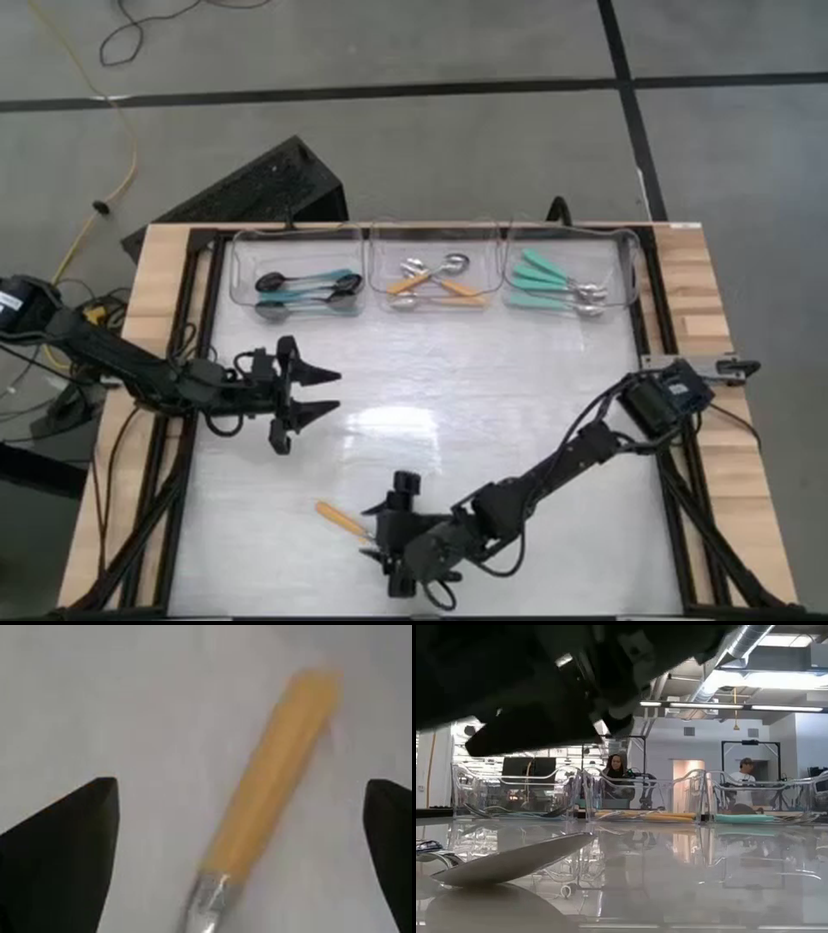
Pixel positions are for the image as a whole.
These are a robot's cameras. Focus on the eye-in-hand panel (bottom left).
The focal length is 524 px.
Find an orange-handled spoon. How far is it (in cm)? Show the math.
Position in the image: (273, 778)
Endpoints: (220, 826), (265, 849)
Apparent size = √((265 - 220)² + (849 - 826)²) = 51 px
True size ≈ 1.6 cm
Distance = focal length · true size / apparent size = 524 · 1.6 / 51 = 16.4 cm
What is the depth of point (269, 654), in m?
0.23
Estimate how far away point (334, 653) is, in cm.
23.5
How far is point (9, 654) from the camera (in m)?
0.23
